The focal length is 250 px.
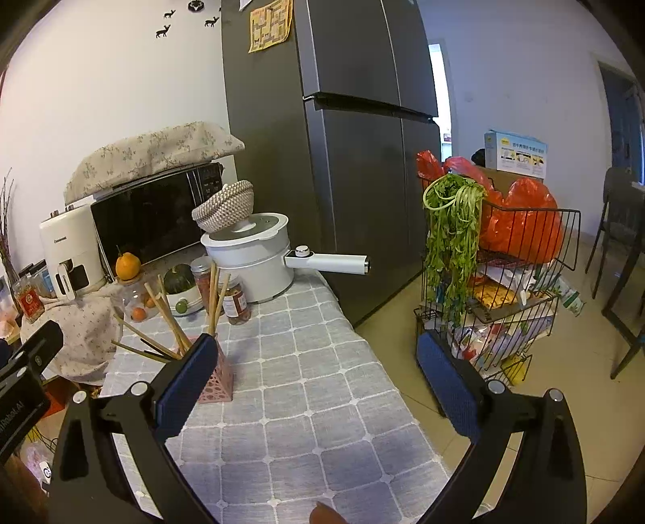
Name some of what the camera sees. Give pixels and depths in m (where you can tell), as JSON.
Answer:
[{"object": "wire rack", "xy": [503, 290]}, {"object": "tablecloth", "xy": [302, 383], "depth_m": 0.395}, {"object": "holder", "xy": [217, 383], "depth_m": 0.344}]

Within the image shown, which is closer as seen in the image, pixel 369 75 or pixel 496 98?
pixel 369 75

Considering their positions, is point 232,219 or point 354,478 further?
point 232,219

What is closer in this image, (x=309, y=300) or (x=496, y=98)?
(x=309, y=300)

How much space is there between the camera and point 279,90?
637 mm

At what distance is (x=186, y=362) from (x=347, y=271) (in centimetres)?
49.9

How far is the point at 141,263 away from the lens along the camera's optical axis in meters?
0.637

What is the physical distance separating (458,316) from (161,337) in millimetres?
690

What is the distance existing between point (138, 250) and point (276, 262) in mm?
455

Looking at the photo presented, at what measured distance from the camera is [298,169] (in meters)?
0.724

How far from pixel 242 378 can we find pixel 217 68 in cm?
125.3

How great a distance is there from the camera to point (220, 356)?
38.3cm

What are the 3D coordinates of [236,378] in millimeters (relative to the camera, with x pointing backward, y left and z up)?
(-414, 152, -209)

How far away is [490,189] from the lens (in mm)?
315

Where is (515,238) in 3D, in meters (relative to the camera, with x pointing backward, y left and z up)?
(-0.291, -0.304, 0.043)

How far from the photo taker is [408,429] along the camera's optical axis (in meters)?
0.280

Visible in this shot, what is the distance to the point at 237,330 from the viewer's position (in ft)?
1.779

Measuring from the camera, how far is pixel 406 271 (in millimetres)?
1110
